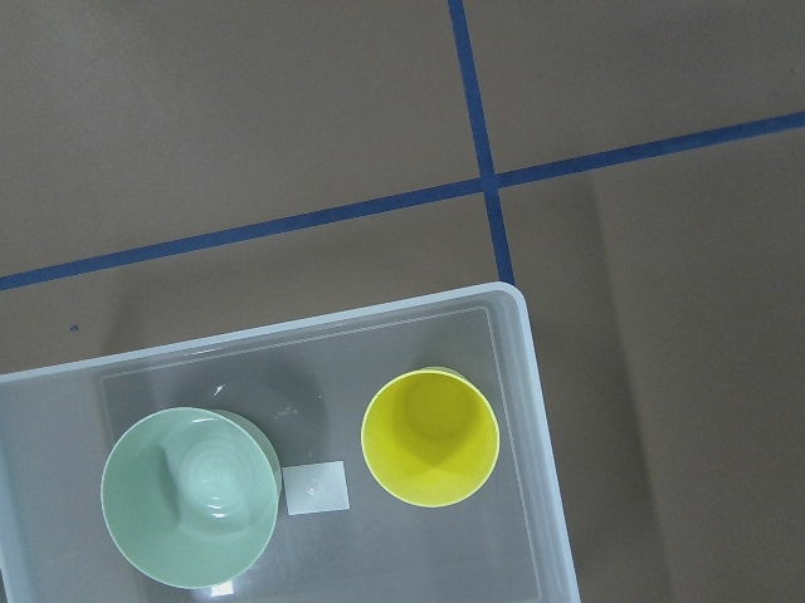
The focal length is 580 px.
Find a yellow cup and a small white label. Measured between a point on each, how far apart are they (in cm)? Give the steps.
Yellow cup: at (432, 439), depth ≈ 40.1 cm
Small white label: at (316, 486), depth ≈ 41.6 cm
Offset in the image plane ≈ 9.0 cm
Depth offset = 41.6 − 40.1 = 1.5 cm
Straight-line distance = √(offset in the image plane² + depth offset²) = √(9.0² + 1.5²) = 9.1 cm
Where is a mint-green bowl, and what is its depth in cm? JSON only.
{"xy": [188, 498], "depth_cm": 42.6}
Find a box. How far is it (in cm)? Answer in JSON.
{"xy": [536, 415], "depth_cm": 31.4}
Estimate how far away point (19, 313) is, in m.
0.433
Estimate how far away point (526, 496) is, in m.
0.400
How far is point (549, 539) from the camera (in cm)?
36.3
